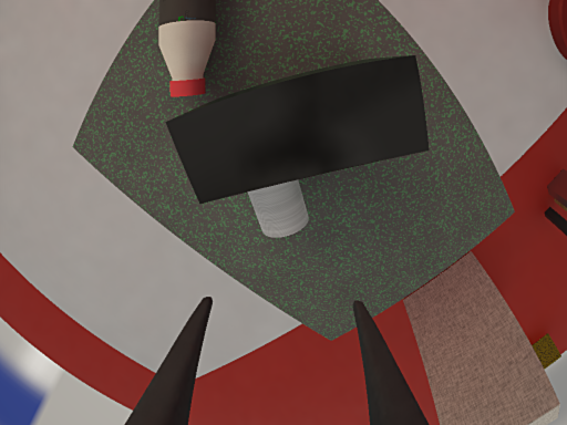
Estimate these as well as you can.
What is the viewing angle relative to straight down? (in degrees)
about 29 deg
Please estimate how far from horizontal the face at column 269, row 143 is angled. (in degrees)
about 0 deg
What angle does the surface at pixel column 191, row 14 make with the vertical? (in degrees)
about 61 deg
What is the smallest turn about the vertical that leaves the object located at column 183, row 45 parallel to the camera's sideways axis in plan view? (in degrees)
about 88 deg
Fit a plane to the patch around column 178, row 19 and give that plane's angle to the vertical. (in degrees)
about 84 deg
